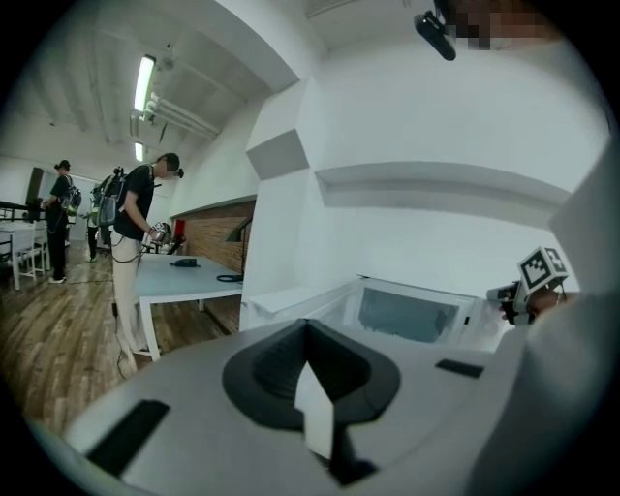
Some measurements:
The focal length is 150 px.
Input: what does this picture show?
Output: a wide-angle gripper camera view of a white room where people wearing backpacks are standing, one of them at a table.
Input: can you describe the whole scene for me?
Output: it's a fisheye view of a white-walled room with a wood-look floor and long ceiling lights. on the left, a person in a dark top and light pants wearing a backpack stands at a table, with other people further back. in front there's a pale surface with a dark gripper part, and on the right there's a device with a black and white marker on it.
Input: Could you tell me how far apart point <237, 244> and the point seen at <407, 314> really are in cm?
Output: 141.1 centimeters
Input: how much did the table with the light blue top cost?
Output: can't tell from the photo
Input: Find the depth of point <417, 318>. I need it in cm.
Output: 36.8 centimeters
